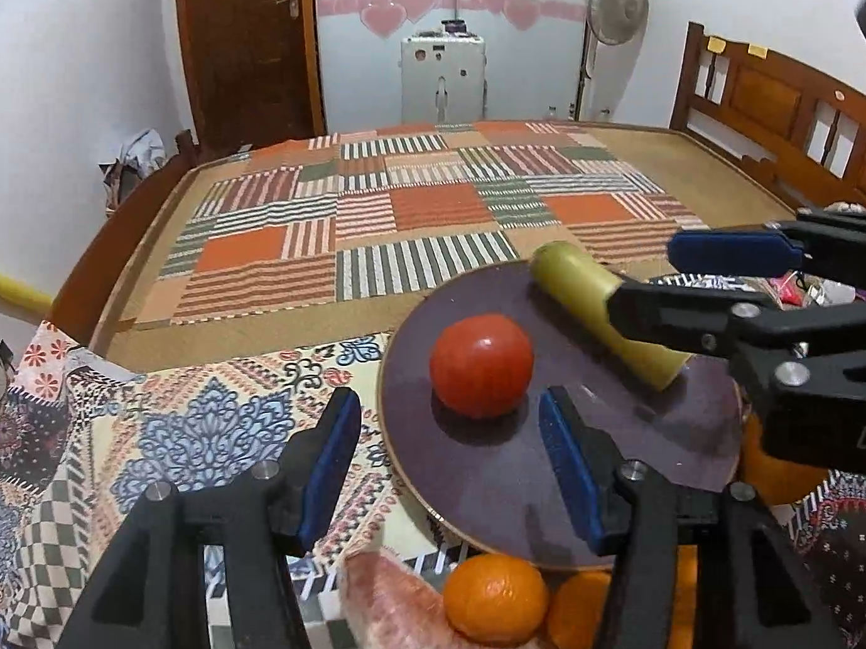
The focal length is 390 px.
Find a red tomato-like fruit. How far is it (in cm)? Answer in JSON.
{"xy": [480, 358], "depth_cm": 15.8}
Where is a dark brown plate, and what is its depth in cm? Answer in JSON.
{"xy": [480, 477], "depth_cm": 15.7}
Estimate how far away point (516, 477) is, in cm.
15.9
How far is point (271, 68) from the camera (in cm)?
191.8
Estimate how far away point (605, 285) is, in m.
0.201
